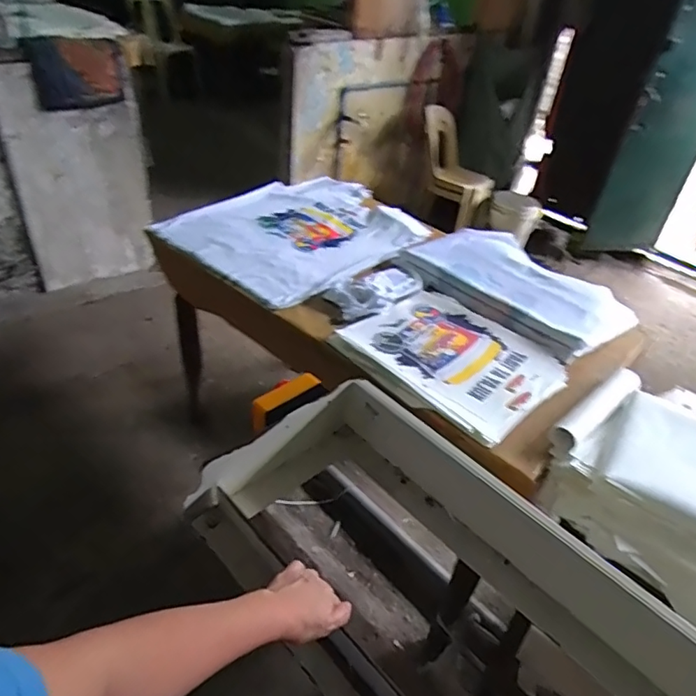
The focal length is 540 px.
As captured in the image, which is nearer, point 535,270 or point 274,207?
point 535,270

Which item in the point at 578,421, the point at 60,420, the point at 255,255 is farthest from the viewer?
the point at 60,420

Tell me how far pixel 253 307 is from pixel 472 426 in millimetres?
605

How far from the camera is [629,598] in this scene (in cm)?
80.3

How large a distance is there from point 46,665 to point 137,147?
2393mm

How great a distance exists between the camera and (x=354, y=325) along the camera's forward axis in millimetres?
1207

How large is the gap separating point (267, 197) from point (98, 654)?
1.52m

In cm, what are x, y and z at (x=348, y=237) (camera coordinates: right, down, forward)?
(0.1, -33.0, 159.9)

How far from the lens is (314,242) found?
1526mm

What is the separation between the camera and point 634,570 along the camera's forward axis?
0.83m

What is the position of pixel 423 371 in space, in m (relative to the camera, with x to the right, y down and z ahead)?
(0.155, 0.048, 1.110)

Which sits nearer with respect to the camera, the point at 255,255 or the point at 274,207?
the point at 255,255

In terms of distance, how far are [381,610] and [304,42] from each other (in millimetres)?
2346

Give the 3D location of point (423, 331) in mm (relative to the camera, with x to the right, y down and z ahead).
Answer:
(173, -38, 1233)

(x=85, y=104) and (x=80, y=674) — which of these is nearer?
(x=80, y=674)

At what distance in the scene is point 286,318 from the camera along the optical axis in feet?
4.06

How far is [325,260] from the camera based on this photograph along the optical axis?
1449 millimetres

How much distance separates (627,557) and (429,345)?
55.5 centimetres

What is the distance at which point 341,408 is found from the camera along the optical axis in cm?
83.0

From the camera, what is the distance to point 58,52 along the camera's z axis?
198.1 centimetres

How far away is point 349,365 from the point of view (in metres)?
1.09

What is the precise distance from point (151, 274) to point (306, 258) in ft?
4.71

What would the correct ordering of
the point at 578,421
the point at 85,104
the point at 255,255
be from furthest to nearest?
the point at 85,104
the point at 255,255
the point at 578,421
